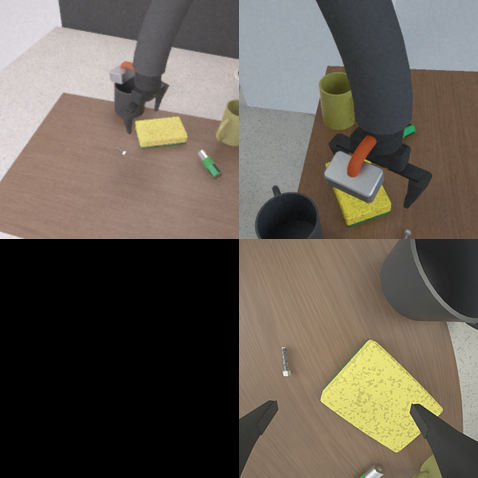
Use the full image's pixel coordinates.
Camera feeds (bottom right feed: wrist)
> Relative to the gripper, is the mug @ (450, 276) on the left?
no
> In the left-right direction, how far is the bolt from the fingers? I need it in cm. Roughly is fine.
left by 6 cm
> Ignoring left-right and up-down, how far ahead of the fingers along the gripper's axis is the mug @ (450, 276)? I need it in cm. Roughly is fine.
6 cm
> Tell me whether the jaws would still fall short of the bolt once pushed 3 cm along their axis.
yes
